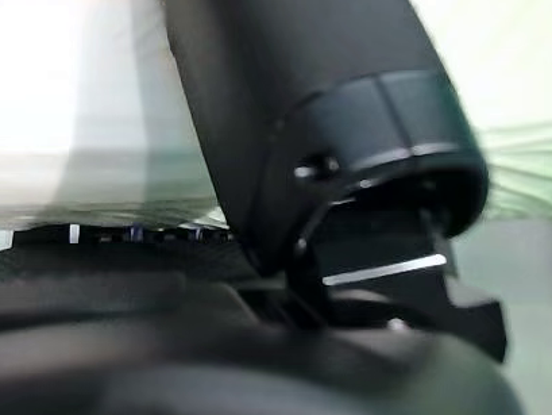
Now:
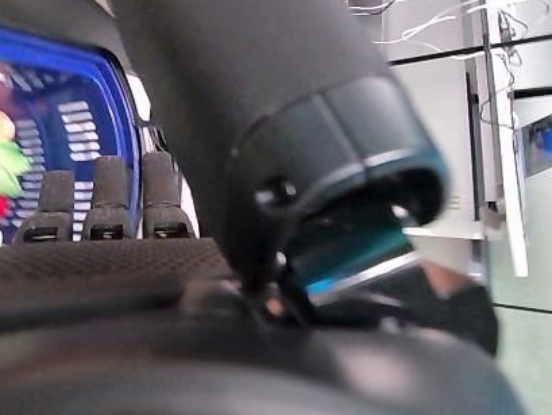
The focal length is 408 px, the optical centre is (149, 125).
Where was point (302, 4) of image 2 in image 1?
on the gripper
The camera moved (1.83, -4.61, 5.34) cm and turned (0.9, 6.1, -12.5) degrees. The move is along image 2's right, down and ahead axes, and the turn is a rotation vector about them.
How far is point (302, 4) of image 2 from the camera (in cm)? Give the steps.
In image 1: it moves with the camera, so can't triangulate
Depth by eye ≈ 6.0 cm
